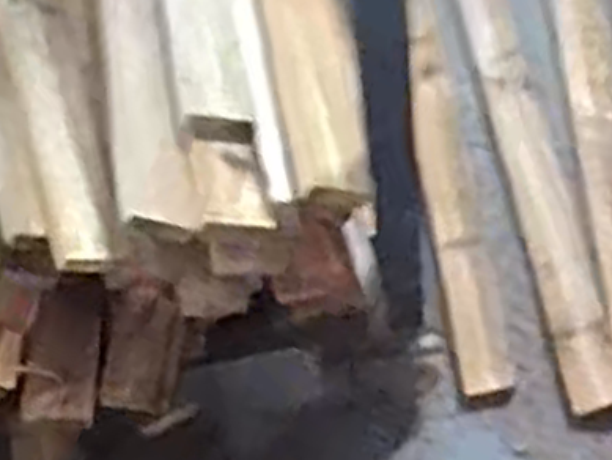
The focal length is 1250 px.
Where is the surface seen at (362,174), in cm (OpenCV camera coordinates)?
(3.9, -3.8, 87.8)

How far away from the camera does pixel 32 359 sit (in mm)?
942

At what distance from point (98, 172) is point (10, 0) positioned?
0.527 feet

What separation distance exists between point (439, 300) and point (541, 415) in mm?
154

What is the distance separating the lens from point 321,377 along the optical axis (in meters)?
1.17

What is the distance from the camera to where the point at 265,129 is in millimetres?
889

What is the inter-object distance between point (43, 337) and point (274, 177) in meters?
0.22

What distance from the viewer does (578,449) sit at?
46.31 inches

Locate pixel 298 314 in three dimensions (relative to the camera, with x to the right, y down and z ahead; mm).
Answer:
(-6, 66, 976)

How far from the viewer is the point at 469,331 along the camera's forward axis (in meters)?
1.23

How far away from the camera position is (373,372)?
1.19m

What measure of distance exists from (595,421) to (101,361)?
500 millimetres

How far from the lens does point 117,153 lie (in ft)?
2.84

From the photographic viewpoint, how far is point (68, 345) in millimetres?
951

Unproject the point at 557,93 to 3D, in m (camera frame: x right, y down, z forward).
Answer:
(0.271, -0.145, 1.375)

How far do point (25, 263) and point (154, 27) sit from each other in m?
0.20

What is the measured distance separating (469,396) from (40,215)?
493 millimetres

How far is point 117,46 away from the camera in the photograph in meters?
0.93
